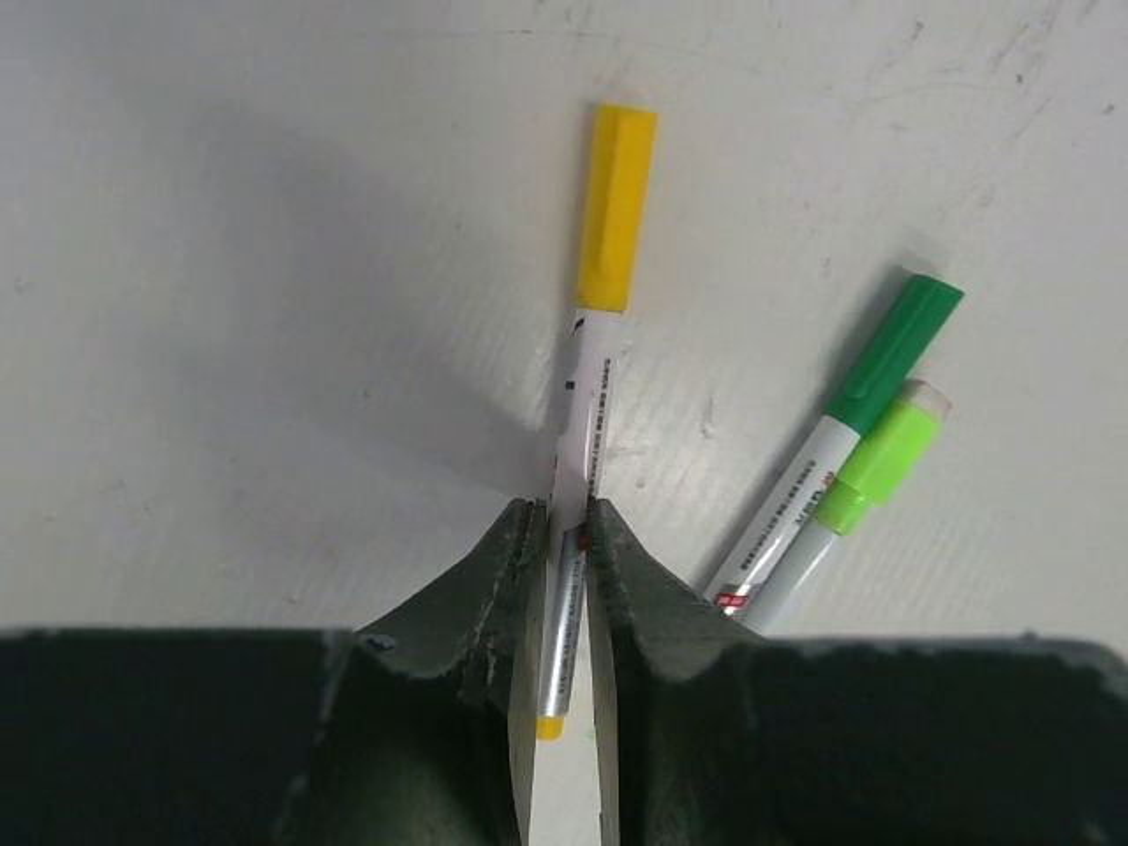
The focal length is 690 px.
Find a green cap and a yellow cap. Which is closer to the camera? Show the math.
Green cap: at (926, 300), depth ~ 15.9 cm
Yellow cap: at (624, 131), depth ~ 13.6 cm
Comparison: 13.6 < 15.9
Closer: yellow cap
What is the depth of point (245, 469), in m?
0.142
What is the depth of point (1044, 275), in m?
0.174
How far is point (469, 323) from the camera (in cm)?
14.5
